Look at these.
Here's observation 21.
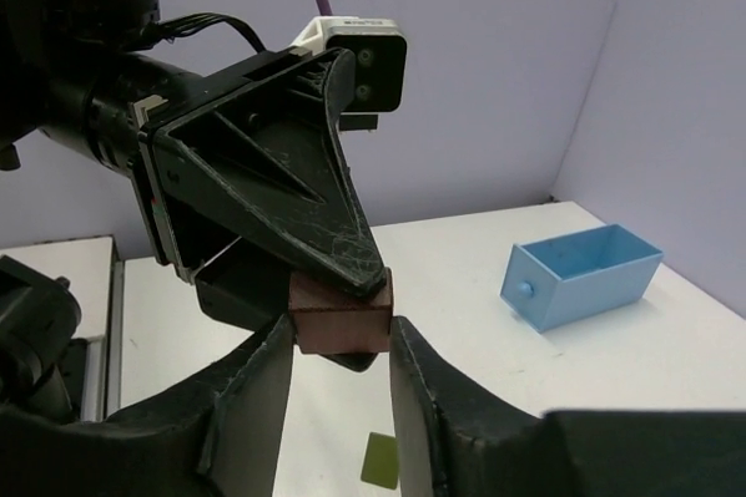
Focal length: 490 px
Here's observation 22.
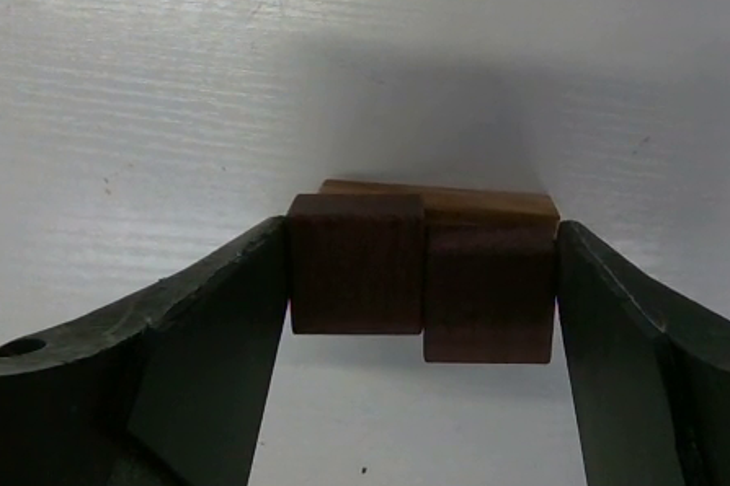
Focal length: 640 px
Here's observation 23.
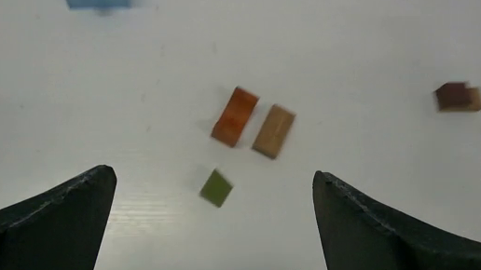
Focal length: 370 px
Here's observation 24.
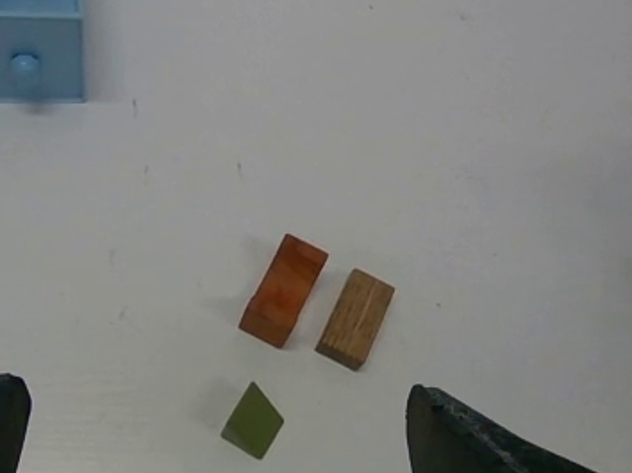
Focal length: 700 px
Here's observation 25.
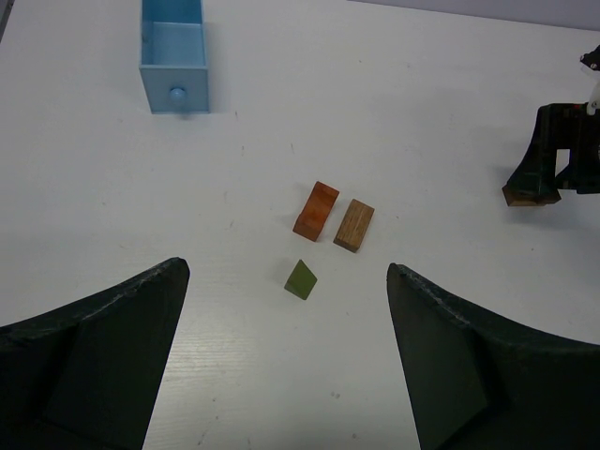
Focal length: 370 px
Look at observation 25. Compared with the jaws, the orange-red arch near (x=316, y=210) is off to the right.
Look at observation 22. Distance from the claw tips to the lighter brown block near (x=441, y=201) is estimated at 1.2 centimetres.
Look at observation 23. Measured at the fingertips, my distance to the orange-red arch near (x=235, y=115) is 27.7 centimetres.
